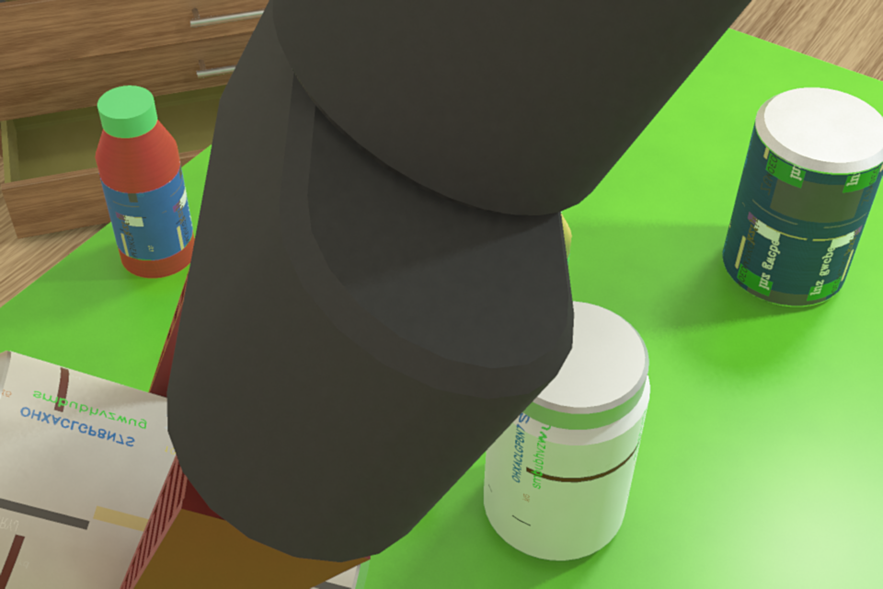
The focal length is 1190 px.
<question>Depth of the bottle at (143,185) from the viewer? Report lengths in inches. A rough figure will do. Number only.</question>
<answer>26</answer>
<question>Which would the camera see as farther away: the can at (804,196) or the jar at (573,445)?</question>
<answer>can</answer>
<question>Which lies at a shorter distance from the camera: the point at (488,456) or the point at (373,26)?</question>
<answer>point at (373,26)</answer>
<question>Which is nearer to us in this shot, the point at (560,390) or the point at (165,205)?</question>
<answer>point at (560,390)</answer>
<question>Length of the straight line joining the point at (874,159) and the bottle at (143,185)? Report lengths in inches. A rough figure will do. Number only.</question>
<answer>16</answer>
